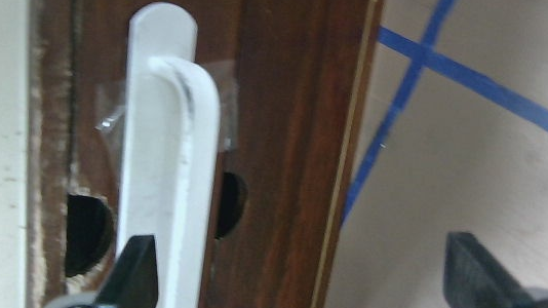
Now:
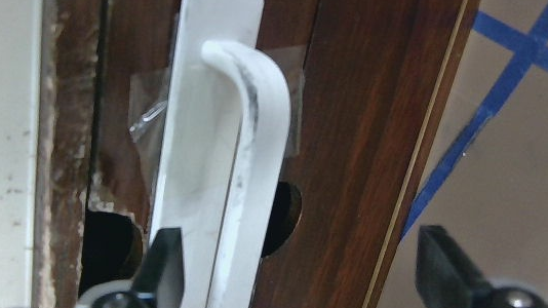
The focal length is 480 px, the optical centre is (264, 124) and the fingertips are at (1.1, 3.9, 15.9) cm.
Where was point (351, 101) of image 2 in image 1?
[280, 104]
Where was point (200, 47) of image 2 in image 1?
[148, 61]
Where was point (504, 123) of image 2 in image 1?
[410, 117]
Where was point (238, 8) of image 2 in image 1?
[176, 32]
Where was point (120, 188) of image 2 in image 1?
[93, 175]
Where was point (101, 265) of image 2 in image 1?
[82, 240]
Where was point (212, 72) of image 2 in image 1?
[158, 80]
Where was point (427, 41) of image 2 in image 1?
[340, 53]
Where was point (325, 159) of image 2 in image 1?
[264, 153]
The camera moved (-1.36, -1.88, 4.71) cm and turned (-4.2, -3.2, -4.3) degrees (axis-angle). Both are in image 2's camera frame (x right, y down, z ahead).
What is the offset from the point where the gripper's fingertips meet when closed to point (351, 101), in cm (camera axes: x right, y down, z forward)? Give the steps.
In image 1: (280, 104)
Lens distortion: small
Without the rotation = (280, 104) rotated by (4.2, 3.2, 4.3) degrees = (310, 71)
Shift in x = 310 - 351 = -41 px
Pixels from centre = 310 - 264 = 46 px
Depth = (focal length · move right - pixels from centre · move ahead) / shift = (480 · (-1.36) - 46 · 4.71) / (-41) = (-652.8 - 216.66) / (-41) = -869.46 / (-41) = 21.2 cm
Right of the camera = (x - centre x) · depth / focal length = (351 - 264) · 21.2 / 480 = 3.8 cm
Down from the camera = (y - centre y) · depth / focal length = (101 - 124) · 21.2 / 480 = -1.0 cm
From the fingertips = (right, down, depth) - fingertips = (3.8, -1.0, 21.2) - (1.1, 3.9, 15.9) = (2.7, -4.9, 5.3) cm
Between the fingers? no
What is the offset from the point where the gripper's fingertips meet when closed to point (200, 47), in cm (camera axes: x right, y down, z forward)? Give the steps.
In image 1: (148, 61)
Lens distortion: small
Without the rotation = (148, 61) rotated by (4.2, 3.2, 4.3) degrees = (181, 18)
Shift in y = 18 - 47 = -29 px
Pixels from centre = 18 - 124 = -106 px
Depth = (focal length · move down - pixels from centre · move ahead) / shift = (480 · (-1.88) - (-106) · 4.71) / (-29) = (-902.4 - (-499.26)) / (-29) = -403.14 / (-29) = 13.9 cm
Right of the camera = (x - centre x) · depth / focal length = (200 - 264) · 13.9 / 480 = -1.9 cm
Down from the camera = (y - centre y) · depth / focal length = (47 - 124) · 13.9 / 480 = -2.2 cm
From the fingertips = (right, down, depth) - fingertips = (-1.9, -2.2, 13.9) - (1.1, 3.9, 15.9) = (-3.0, -6.1, -2.0) cm
Between the fingers? no
